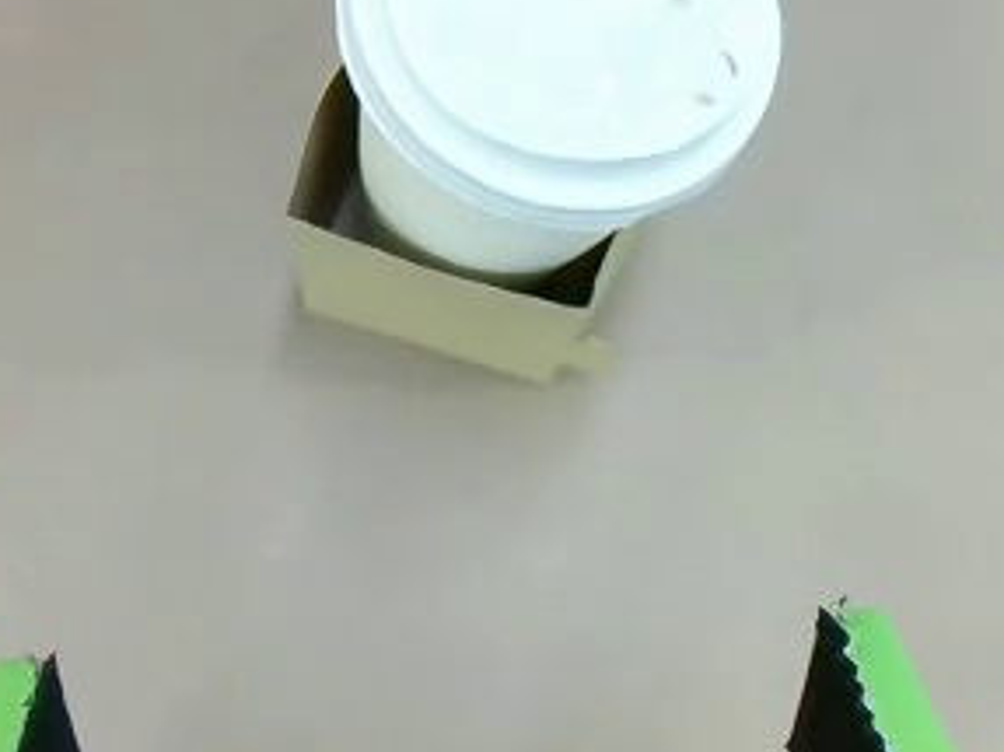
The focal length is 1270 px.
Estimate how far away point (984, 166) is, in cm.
42.3
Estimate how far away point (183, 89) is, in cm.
42.9
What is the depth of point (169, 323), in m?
0.41
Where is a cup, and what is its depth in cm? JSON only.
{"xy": [554, 5], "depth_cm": 23.4}
